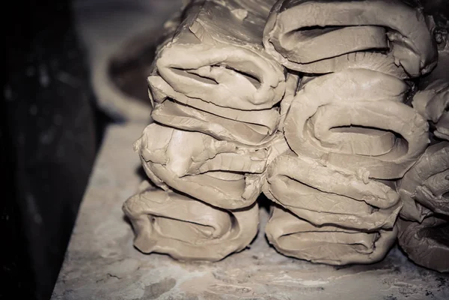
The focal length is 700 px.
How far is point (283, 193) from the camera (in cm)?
82.7
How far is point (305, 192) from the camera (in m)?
0.83
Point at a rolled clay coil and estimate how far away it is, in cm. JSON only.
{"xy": [363, 114], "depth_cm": 77.6}
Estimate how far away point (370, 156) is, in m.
0.81
